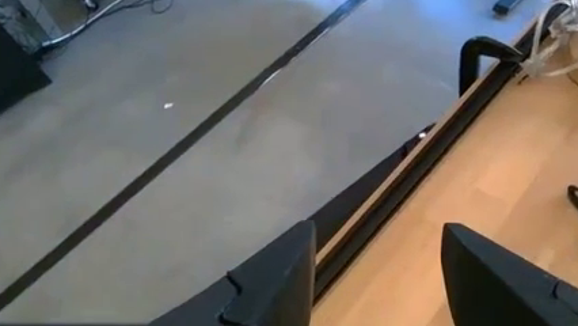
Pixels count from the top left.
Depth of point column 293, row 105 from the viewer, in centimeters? Somewhere near 189.2 centimeters.
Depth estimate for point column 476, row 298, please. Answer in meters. About 0.081 meters.
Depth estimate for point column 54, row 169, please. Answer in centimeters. About 203.2 centimeters.
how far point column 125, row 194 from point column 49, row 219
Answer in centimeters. The distance is about 31.6 centimeters.
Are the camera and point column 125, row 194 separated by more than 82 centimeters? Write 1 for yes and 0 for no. 1
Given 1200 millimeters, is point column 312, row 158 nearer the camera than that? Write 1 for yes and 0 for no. 0
